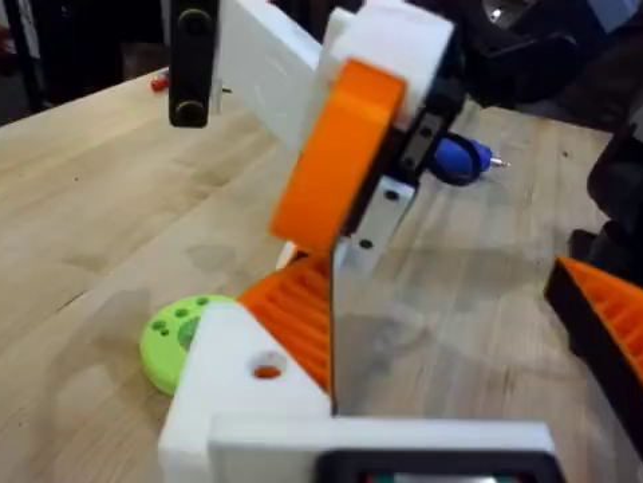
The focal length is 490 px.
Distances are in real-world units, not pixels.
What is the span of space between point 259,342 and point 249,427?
0.027 meters

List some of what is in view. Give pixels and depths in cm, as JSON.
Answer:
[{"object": "bright-green disc", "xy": [176, 334], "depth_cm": 35.0}]

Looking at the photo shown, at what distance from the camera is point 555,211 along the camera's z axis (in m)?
0.597

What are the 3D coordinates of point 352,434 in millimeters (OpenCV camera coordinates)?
(6, 34, 85)

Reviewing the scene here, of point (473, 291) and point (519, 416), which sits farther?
point (473, 291)

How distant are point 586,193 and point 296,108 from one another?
529mm

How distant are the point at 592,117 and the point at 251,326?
105.9cm

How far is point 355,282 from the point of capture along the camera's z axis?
1.473 feet

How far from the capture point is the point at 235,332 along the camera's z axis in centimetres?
11.6

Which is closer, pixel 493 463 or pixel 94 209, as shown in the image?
pixel 493 463

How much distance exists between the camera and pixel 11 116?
2732 millimetres

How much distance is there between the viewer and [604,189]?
1.273 feet

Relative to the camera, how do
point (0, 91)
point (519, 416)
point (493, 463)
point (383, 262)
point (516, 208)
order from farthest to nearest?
point (0, 91) > point (516, 208) > point (383, 262) > point (519, 416) > point (493, 463)

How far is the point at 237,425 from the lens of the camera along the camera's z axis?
0.287 feet

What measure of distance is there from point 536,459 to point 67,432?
0.307 metres

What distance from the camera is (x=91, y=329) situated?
0.374 metres

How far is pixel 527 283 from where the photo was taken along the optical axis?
1.550 feet

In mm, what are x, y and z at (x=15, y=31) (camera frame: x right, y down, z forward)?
(-1521, -1041, 2448)
